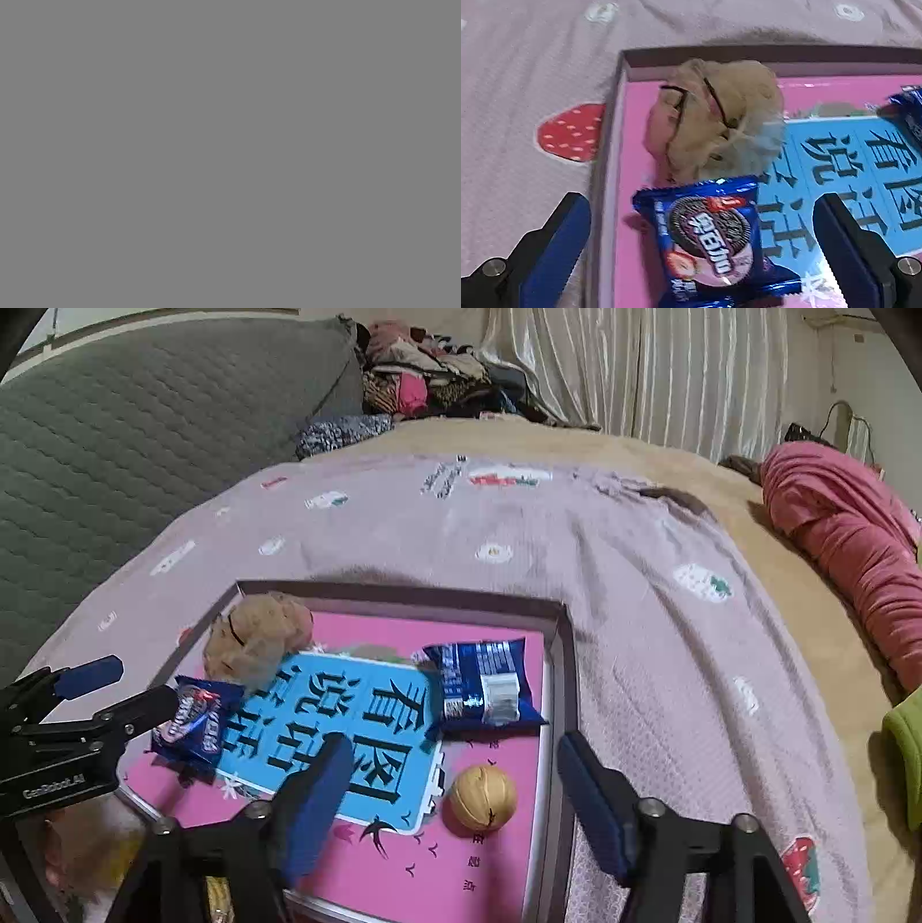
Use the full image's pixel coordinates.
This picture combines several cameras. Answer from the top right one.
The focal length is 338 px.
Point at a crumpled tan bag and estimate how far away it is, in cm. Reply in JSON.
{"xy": [716, 126], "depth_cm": 18.8}
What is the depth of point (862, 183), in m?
0.201
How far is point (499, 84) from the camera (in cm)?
25.3
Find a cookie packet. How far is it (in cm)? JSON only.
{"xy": [719, 249], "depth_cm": 14.7}
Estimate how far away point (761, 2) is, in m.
0.351
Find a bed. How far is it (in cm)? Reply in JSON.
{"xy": [493, 71], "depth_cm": 26.4}
